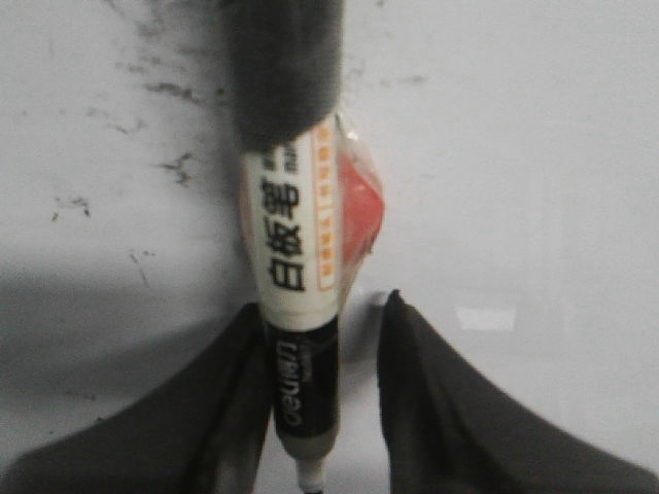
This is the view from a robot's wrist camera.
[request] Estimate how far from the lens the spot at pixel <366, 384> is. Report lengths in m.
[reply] 0.152 m.
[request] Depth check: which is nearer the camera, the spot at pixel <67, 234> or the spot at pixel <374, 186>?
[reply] The spot at pixel <374, 186>.
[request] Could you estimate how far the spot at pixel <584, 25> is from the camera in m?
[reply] 0.105 m.
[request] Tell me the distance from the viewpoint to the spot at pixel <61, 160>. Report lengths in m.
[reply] 0.115 m.
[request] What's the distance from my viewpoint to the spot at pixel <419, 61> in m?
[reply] 0.108 m.
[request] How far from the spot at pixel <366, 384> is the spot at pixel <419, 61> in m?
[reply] 0.094 m.
